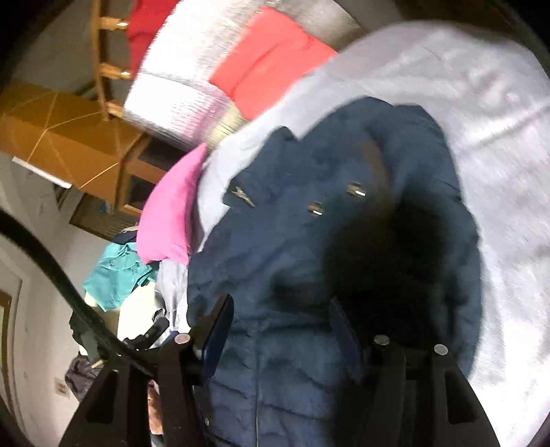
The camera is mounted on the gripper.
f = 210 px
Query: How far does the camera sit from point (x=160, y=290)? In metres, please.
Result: Somewhere near 0.71 metres.
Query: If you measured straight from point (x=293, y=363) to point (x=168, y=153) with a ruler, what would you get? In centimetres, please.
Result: Estimated: 107 centimetres.
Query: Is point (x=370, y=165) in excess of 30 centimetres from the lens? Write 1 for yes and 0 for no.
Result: 0
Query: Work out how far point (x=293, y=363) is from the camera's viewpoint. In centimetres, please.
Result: Close to 17 centimetres.
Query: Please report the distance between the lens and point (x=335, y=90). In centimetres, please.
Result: It's 28 centimetres away.
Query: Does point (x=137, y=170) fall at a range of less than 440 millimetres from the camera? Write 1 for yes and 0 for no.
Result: 0
